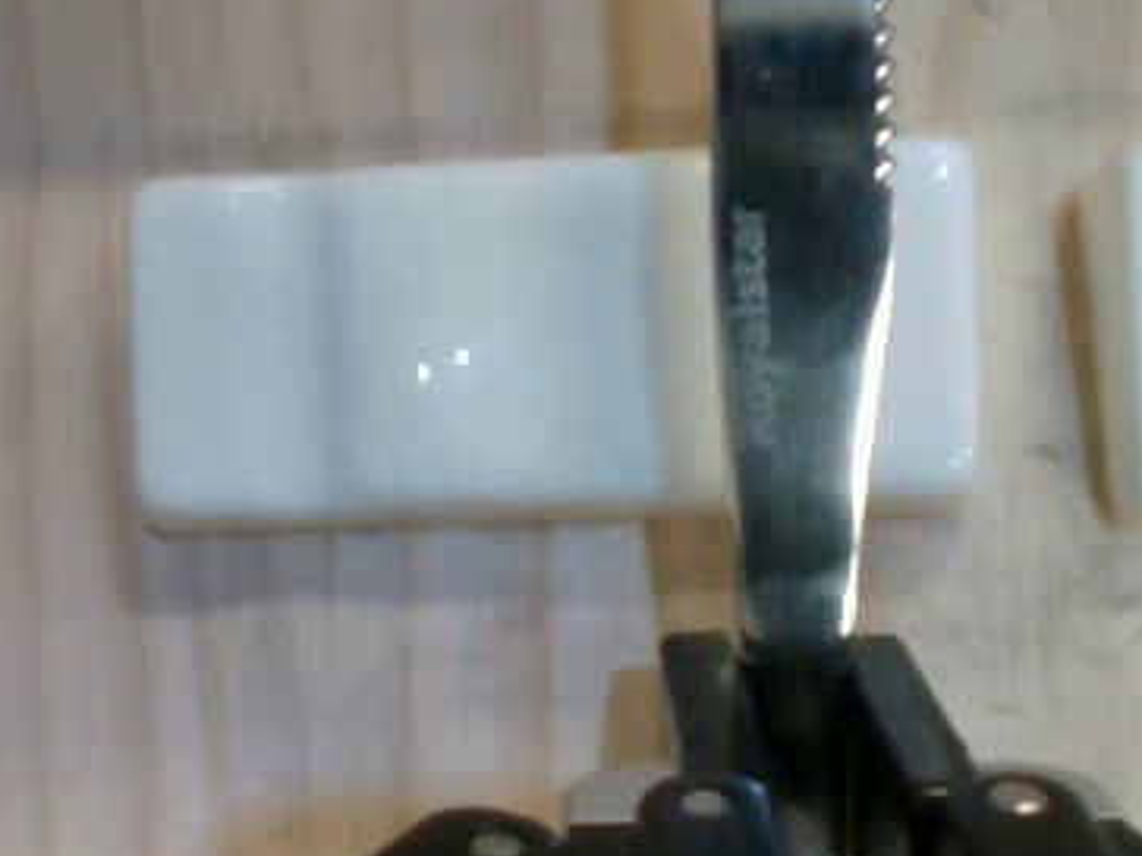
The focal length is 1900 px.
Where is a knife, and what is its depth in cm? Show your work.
Pixel: (803, 105)
Endpoints: (715, 163), (888, 159)
Size in pixels = sqrt((888 - 715)**2 + (163 - 159)**2) = 173 px
Physical size ~ 1.5 cm
Depth = focal length * physical size / size in pixels = 1900 * 1.5 / 173 = 16.5 cm
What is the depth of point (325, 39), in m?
0.263
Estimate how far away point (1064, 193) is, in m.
0.241
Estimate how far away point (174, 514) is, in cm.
24.1
